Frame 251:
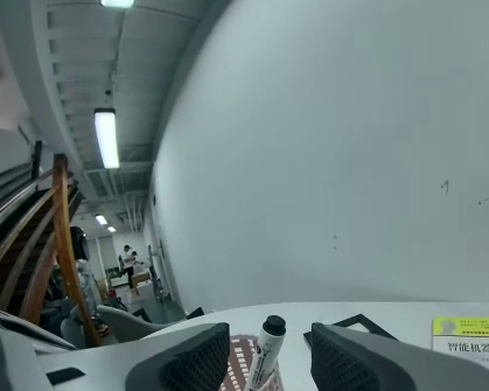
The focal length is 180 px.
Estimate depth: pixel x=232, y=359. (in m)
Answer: 0.130 m
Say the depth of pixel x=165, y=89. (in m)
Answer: 1.932 m
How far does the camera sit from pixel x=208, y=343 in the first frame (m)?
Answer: 0.065 m
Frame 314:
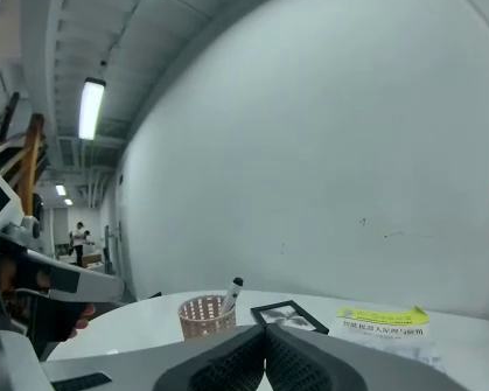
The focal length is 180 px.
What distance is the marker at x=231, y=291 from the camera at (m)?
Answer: 0.222 m
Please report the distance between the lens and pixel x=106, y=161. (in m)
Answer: 3.577 m
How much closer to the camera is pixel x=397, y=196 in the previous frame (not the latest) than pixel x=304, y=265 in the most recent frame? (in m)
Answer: 0.211 m
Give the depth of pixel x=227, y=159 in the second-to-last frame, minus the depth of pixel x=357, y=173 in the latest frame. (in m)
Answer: 0.391 m
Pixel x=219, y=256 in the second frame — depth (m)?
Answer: 0.767 m
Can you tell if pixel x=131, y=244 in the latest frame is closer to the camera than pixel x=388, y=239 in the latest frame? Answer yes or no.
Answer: No
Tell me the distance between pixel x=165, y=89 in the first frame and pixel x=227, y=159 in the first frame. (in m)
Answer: 1.775 m
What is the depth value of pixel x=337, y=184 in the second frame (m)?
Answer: 0.453 m
